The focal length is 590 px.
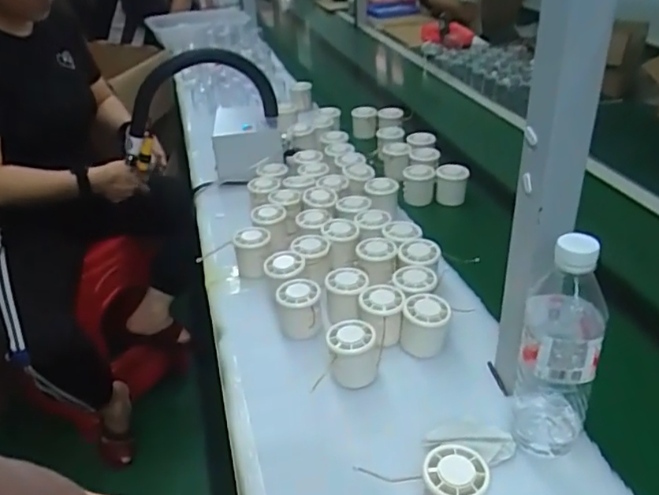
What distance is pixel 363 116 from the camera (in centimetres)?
138.8

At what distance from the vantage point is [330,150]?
1.135m

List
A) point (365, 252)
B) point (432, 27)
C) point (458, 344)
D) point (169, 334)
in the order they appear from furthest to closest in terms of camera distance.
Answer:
1. point (432, 27)
2. point (169, 334)
3. point (365, 252)
4. point (458, 344)

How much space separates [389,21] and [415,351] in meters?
2.386

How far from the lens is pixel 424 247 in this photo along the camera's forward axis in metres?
0.806

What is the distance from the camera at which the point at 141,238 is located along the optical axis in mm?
1502

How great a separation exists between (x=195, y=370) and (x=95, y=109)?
0.771m

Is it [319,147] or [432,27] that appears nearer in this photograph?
[319,147]

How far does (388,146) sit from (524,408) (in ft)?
2.310

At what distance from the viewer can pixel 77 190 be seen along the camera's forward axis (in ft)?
4.088

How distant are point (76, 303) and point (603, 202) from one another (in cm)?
111.5

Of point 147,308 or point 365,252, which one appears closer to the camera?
point 365,252

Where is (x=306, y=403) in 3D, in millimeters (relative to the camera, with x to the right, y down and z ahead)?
(-25, 170, 644)

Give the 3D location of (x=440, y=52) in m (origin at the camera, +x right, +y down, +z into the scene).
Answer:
(0.351, -0.618, 1.866)

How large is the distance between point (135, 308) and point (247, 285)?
854 mm

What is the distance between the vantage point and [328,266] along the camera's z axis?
815mm

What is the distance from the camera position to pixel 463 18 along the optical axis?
2456 millimetres

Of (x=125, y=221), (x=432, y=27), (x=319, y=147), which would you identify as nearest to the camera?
(x=319, y=147)

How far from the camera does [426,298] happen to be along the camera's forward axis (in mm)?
708

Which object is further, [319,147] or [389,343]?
[319,147]

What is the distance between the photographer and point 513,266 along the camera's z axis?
23.12 inches

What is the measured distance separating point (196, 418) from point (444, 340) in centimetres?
124.9

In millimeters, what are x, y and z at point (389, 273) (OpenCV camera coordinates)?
(78, 34, 771)
